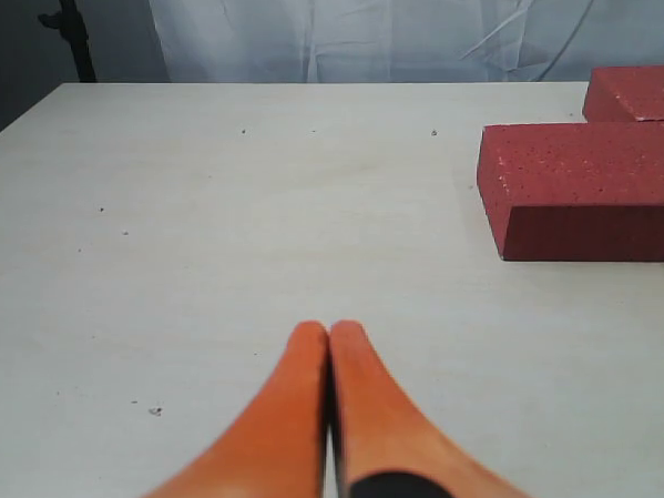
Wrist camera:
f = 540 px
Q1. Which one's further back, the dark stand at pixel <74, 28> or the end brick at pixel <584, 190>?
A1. The dark stand.

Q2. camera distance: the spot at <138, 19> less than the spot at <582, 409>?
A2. No.

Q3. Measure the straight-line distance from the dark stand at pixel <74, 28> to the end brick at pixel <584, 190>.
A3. ~26.3 inches.

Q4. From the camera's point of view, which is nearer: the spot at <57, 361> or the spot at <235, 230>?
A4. The spot at <57, 361>.

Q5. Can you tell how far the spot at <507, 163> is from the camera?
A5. ~16.0 inches.

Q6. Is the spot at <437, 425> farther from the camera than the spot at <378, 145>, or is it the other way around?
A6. The spot at <378, 145>.

